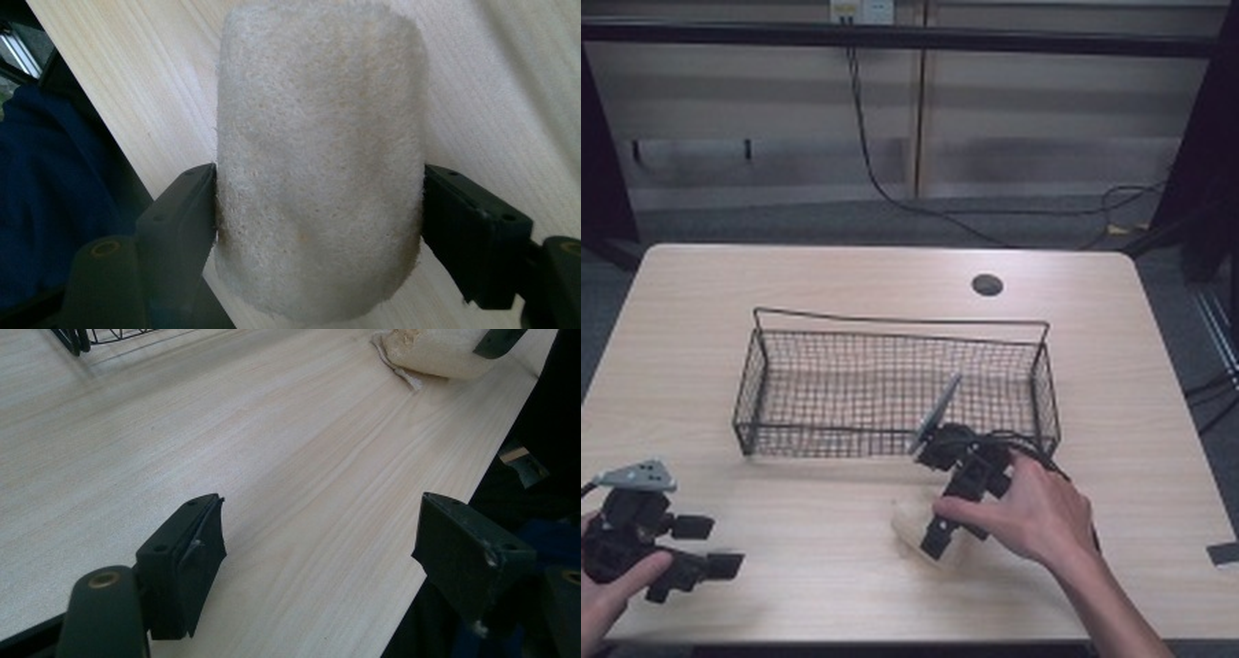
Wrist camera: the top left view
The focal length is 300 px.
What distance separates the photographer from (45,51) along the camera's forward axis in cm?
108.8

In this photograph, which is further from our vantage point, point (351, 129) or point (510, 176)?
point (510, 176)

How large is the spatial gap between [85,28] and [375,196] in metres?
0.178

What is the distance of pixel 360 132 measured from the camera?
0.225 ft

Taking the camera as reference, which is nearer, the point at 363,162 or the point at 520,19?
the point at 363,162

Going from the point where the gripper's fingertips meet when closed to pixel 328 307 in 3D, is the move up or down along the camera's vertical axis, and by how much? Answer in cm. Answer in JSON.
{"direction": "down", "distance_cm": 3.1}

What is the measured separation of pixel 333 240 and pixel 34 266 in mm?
272

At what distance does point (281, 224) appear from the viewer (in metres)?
0.074

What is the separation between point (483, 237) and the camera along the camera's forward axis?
68mm

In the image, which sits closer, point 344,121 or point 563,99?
point 344,121

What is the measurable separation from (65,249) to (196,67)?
197mm

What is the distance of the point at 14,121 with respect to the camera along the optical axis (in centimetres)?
26.9

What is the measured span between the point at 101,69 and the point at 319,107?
152 mm

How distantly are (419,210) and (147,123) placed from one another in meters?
0.141

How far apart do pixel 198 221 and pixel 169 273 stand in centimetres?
1.5

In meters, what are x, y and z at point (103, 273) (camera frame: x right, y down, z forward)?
(-0.036, 0.021, 0.056)

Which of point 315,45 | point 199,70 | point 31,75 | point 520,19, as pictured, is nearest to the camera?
point 315,45

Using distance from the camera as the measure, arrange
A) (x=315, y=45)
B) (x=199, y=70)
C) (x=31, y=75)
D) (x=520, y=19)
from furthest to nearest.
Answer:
(x=31, y=75)
(x=199, y=70)
(x=520, y=19)
(x=315, y=45)

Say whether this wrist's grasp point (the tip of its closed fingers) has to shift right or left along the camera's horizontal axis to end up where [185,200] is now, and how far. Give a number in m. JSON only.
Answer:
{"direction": "left", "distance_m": 0.035}

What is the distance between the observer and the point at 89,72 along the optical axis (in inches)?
6.52

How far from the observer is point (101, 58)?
161mm

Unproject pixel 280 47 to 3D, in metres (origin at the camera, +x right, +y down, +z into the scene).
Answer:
(-0.002, -0.026, 0.066)

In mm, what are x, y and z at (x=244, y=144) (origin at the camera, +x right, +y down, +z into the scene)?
(-11, -5, 73)

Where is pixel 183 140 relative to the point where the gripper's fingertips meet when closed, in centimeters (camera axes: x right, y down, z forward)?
(-6.4, -1.9, 4.2)

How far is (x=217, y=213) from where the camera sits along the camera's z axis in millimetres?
88

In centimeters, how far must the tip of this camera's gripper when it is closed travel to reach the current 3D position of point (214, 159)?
6.1

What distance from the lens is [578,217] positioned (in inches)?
4.05
